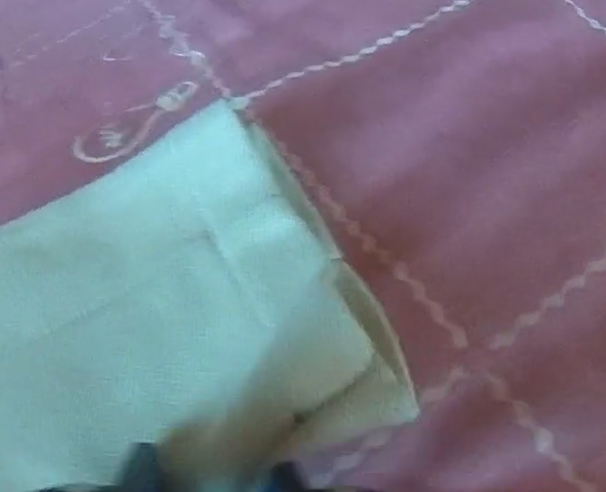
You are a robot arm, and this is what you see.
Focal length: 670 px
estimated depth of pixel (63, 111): 29.5cm
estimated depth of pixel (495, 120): 21.7cm
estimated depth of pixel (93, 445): 15.6cm
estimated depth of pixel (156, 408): 15.8cm
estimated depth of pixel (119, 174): 21.2cm
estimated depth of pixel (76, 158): 26.8cm
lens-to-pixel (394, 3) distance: 28.8cm
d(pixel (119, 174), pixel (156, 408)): 8.7cm
